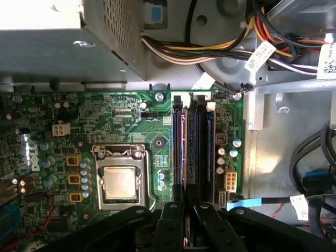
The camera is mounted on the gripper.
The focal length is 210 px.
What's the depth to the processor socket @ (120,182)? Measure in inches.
Approximately 7.8 in
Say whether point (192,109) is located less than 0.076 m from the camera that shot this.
No
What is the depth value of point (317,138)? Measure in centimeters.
Approximately 20.5 cm
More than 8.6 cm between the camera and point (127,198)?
Yes
